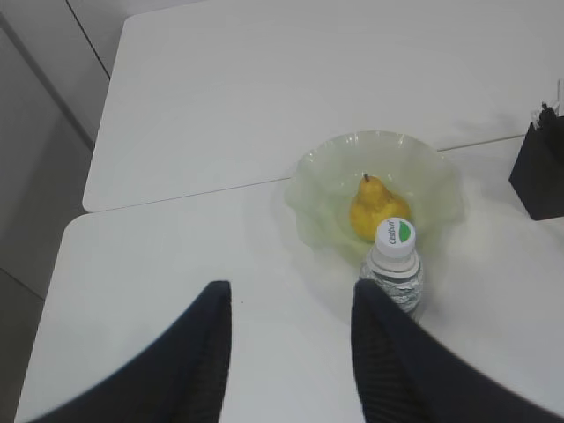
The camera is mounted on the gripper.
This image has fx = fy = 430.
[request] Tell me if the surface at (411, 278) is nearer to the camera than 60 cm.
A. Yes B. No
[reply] A. Yes
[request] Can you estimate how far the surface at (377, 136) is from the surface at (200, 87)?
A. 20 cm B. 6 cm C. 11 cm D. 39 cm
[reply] D. 39 cm
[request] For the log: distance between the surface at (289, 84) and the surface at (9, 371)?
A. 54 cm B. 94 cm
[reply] B. 94 cm
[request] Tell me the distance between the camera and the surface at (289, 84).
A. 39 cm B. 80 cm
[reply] B. 80 cm
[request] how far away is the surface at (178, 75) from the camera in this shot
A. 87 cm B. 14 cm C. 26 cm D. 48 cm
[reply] A. 87 cm
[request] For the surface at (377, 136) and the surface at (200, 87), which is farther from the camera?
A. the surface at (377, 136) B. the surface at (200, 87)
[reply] B. the surface at (200, 87)
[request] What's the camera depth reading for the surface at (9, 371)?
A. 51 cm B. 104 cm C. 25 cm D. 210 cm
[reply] B. 104 cm
